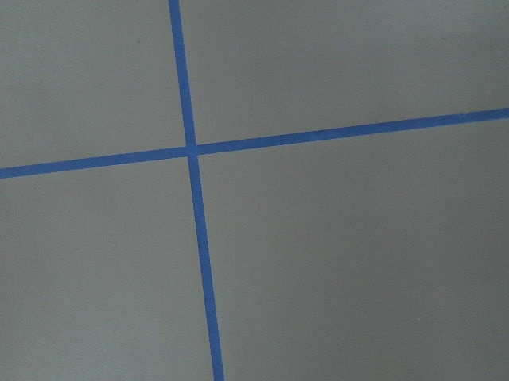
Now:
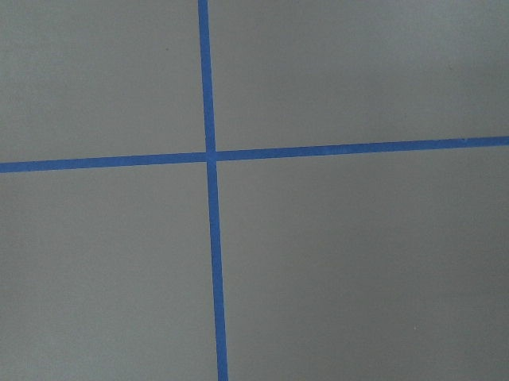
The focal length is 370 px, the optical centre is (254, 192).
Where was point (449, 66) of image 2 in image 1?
[443, 35]
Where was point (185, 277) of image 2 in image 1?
[173, 277]
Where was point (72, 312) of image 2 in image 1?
[62, 319]
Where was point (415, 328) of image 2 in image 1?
[418, 318]
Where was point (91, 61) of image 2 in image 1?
[61, 59]
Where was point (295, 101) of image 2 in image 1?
[277, 85]
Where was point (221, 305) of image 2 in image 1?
[212, 304]
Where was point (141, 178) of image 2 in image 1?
[121, 178]
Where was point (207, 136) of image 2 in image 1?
[186, 130]
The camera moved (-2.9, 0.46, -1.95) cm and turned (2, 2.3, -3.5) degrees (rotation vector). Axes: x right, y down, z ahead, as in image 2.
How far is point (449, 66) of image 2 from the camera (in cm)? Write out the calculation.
In image 1: (443, 35)
Lens distortion: small
With the camera's turn undone = (443, 35) rotated by (-2, -2.3, 3.5) degrees = (431, 64)
Shift in x = 431 − 449 = -18 px
Pixels from centre = 431 − 254 = 177 px
Depth = (focal length × move right − pixels from centre × move ahead) / shift = (370 × (-2.9) − 177 × (-1.95)) / (-18) = (-1073 − (-345.15)) / (-18) = -727.85 / (-18) = 40.4 cm
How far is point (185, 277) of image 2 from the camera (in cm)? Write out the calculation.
In image 1: (173, 277)
Lens distortion: small
With the camera's turn undone = (173, 277) rotated by (-2, -2.3, 3.5) degrees = (151, 286)
Shift in x = 151 − 185 = -34 px
Pixels from centre = 151 − 254 = -103 px
Depth = (focal length × move right − pixels from centre × move ahead) / shift = (370 × (-2.9) − (-103) × (-1.95)) / (-34) = (-1073 − 200.85) / (-34) = -1273.85 / (-34) = 37.5 cm
